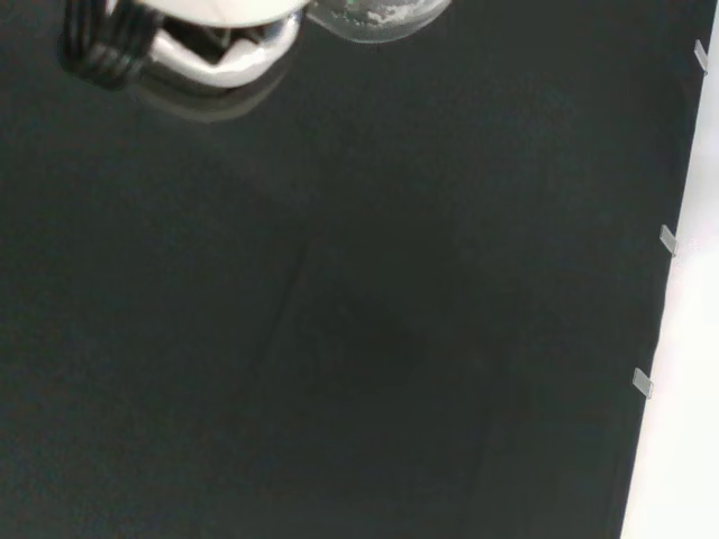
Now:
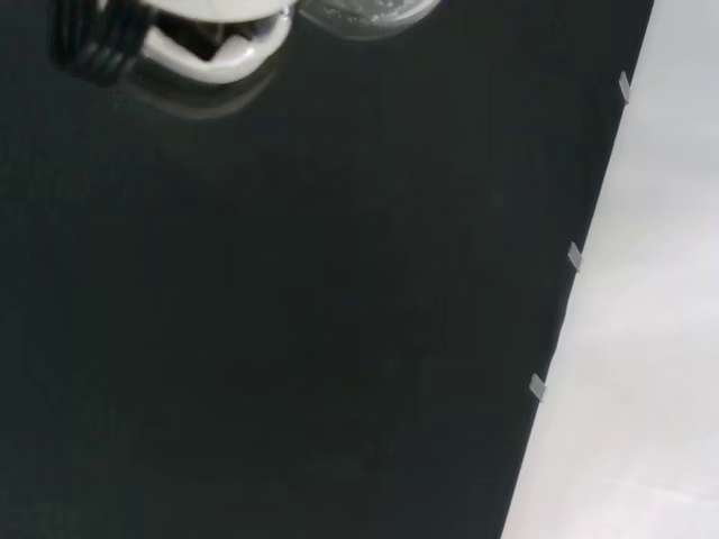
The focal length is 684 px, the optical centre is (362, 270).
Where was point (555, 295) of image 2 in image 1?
[651, 283]
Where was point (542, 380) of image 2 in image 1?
[646, 374]
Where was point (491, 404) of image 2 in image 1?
[593, 404]
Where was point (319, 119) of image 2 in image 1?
[374, 123]
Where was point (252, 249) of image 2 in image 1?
[318, 260]
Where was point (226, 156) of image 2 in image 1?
[283, 169]
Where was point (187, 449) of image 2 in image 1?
[273, 466]
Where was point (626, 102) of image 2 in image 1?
[705, 73]
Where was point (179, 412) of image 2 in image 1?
[262, 429]
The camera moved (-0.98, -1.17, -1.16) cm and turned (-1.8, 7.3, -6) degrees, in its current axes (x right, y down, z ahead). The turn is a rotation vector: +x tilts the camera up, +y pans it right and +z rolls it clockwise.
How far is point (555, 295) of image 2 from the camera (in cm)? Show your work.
In image 1: (651, 283)
Lens distortion: small
Without the rotation = (651, 283) rotated by (1.8, -7.3, 6) degrees = (551, 286)
Shift in y = 286 - 295 = -9 px, too small to triangulate
Estimated depth: about 80.2 cm
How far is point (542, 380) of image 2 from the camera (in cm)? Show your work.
In image 1: (646, 374)
Lens distortion: small
Without the rotation = (646, 374) rotated by (1.8, -7.3, 6) degrees = (537, 372)
Shift in y = 372 - 380 = -8 px, too small to triangulate
Estimated depth: about 79.1 cm
